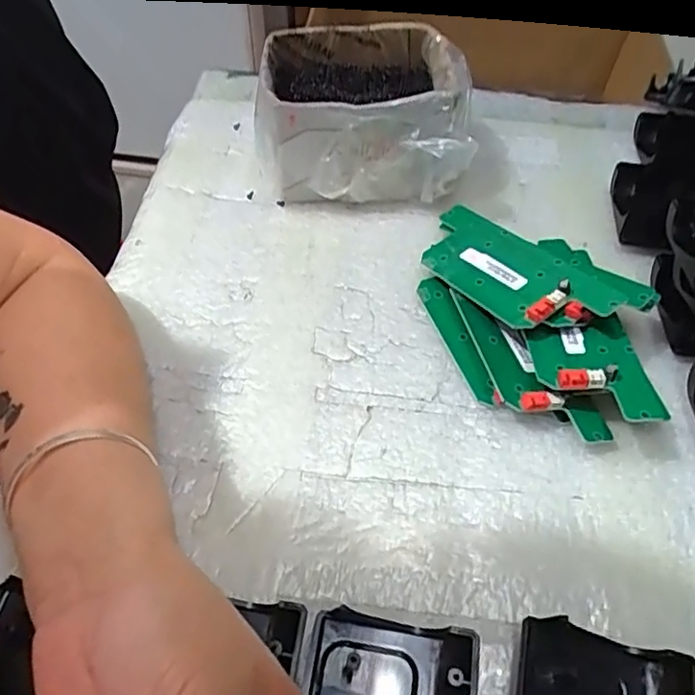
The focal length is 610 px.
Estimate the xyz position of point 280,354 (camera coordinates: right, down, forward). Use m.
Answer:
(-0.038, 0.004, 0.352)

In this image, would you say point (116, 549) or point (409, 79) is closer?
point (116, 549)

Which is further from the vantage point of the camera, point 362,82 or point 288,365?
point 362,82

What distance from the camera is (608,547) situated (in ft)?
0.968

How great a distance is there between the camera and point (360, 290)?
0.383m

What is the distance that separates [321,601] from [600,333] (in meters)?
0.203

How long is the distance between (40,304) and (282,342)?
128 mm

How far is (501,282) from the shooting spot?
355 mm

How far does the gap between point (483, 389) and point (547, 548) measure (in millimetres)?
89

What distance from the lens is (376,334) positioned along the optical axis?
1.187 feet

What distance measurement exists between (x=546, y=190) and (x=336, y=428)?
266 millimetres

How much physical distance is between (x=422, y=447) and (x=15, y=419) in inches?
7.47

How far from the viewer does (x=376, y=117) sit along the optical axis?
1.224ft

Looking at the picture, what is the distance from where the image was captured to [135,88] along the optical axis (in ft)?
1.985

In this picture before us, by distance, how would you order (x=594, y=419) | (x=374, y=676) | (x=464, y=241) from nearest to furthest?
(x=374, y=676)
(x=594, y=419)
(x=464, y=241)

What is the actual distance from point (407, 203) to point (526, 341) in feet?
0.459

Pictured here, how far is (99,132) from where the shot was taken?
65.8 cm

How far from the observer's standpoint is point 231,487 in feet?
1.003

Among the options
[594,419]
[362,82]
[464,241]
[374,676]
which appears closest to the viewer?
[374,676]

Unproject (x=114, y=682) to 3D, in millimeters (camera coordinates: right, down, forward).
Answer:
(-66, 95, 175)

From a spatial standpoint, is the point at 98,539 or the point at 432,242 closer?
the point at 98,539

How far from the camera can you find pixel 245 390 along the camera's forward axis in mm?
339

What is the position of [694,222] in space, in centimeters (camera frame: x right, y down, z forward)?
(19.6, -7.1, 34.5)
